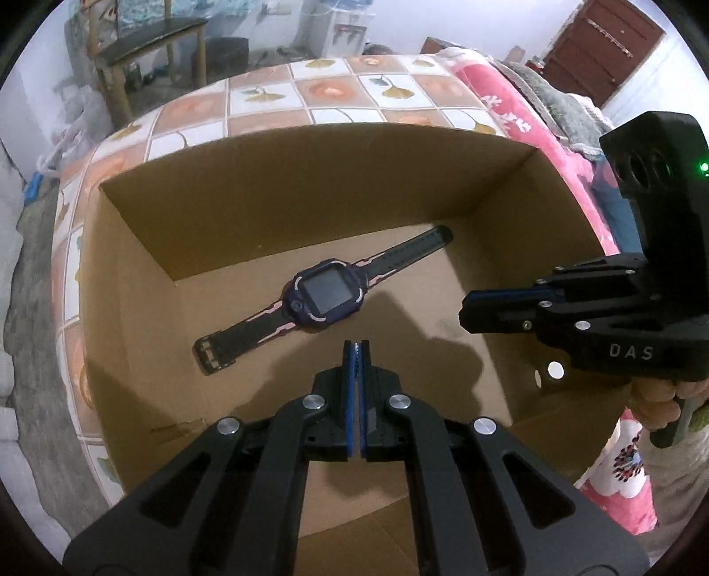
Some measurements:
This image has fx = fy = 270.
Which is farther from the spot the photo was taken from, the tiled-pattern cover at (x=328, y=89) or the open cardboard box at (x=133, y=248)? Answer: tiled-pattern cover
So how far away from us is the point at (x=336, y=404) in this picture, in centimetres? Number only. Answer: 8.1
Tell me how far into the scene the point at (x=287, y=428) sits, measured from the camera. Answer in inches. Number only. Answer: 2.6
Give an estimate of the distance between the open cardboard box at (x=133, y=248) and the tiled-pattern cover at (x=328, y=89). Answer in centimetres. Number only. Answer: 33.2
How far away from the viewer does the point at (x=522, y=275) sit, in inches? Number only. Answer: 9.2
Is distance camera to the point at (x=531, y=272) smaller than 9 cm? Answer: no
